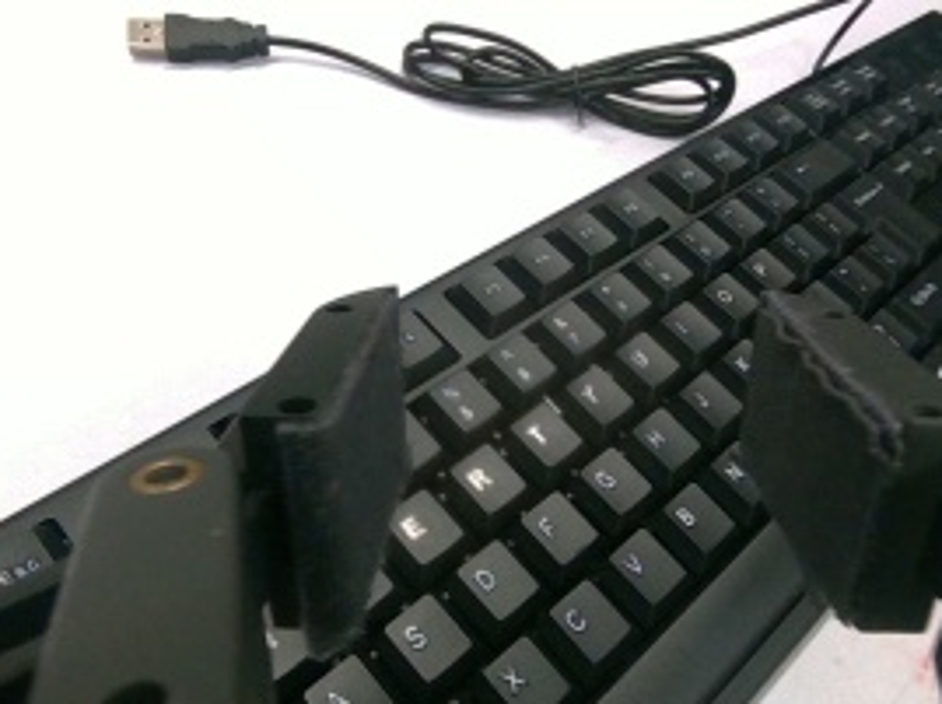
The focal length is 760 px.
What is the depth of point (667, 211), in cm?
23.5
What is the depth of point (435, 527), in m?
0.163
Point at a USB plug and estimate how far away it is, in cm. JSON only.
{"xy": [176, 40], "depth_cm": 25.8}
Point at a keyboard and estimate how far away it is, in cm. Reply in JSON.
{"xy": [593, 607], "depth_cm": 16.1}
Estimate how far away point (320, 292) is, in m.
0.218
